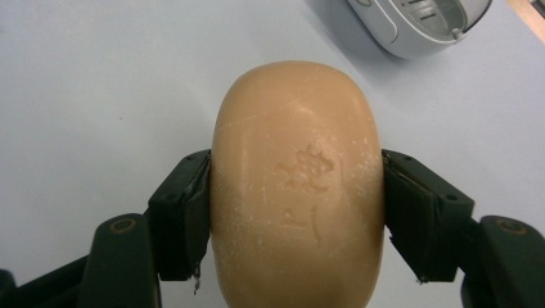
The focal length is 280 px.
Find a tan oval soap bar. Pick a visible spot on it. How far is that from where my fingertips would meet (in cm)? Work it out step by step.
Where the fingertips would meet: pixel (294, 170), depth: about 11.2 cm
Tan oval soap bar: pixel (297, 202), depth: about 7.6 cm
Forward = object depth - fingertip depth = 7.6 - 11.2 = -3.6 cm
Right of the fingertips: about -0.2 cm
Down from the fingertips: about 0.7 cm
Distance = sqrt(forward^2 + right^2 + down^2) = sqrt((-3.6)^2 + (-0.2)^2 + 0.7^2) = 3.7 cm
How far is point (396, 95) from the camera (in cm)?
23.9
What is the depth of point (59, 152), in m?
0.19
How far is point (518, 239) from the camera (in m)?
0.06
